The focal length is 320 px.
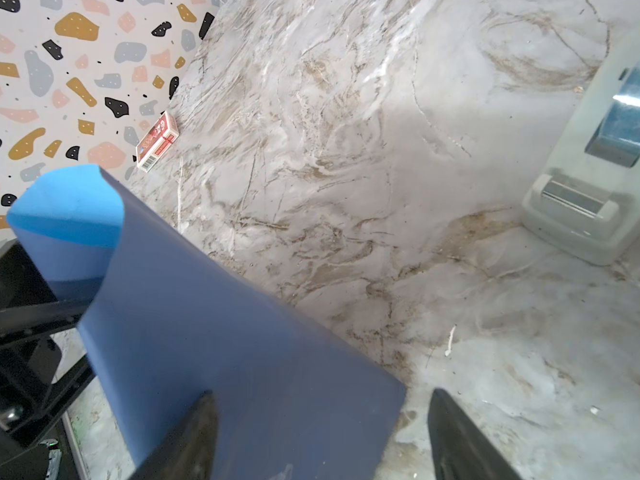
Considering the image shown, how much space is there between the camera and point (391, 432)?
21.2cm

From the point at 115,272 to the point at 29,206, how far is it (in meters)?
0.11

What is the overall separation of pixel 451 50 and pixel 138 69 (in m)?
0.60

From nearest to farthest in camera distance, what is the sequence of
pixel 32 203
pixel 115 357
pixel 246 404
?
1. pixel 115 357
2. pixel 246 404
3. pixel 32 203

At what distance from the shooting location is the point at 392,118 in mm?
297

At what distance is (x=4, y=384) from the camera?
153 mm

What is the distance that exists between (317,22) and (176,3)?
40.0cm

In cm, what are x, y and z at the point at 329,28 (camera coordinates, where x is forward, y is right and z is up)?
(39.9, 1.2, 25.3)

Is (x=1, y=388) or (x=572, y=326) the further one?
(x=572, y=326)

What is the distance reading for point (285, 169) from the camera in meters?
0.36

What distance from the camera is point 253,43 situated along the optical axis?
0.50 m

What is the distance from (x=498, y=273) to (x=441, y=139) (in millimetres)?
112

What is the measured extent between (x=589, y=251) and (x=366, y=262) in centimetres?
14.1

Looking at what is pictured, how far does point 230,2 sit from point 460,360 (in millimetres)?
698

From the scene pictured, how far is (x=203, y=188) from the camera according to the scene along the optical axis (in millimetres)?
442

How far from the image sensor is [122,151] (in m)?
0.65

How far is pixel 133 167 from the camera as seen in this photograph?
66.6 cm

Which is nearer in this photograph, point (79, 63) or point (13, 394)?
point (13, 394)

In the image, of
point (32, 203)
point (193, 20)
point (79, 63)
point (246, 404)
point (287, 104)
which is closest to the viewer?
point (246, 404)

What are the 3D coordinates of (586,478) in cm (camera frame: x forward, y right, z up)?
(16.1, 12.9, -10.7)

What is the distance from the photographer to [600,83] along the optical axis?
16.8 centimetres

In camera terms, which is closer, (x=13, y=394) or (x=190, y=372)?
(x=190, y=372)

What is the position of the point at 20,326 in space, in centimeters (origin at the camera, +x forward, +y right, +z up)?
(14.5, -13.1, -3.5)
